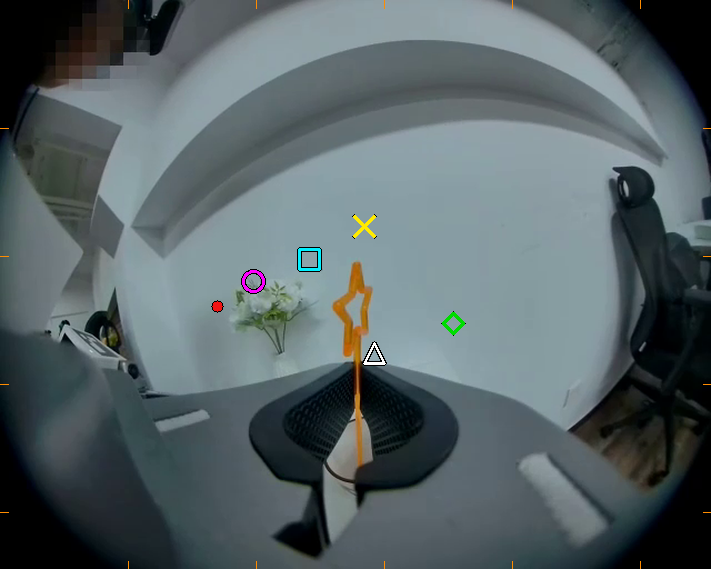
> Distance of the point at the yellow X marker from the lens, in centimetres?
35.9 centimetres.
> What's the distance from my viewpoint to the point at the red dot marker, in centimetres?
44.6 centimetres.
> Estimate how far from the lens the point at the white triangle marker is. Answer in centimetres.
36.8 centimetres.
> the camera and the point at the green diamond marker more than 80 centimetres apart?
No.
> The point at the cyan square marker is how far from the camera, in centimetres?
38.4 centimetres.
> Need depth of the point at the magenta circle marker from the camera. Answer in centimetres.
41.3 centimetres.
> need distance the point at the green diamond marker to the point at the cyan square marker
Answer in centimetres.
36.1 centimetres.
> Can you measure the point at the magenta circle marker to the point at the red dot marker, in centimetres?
19.1 centimetres.
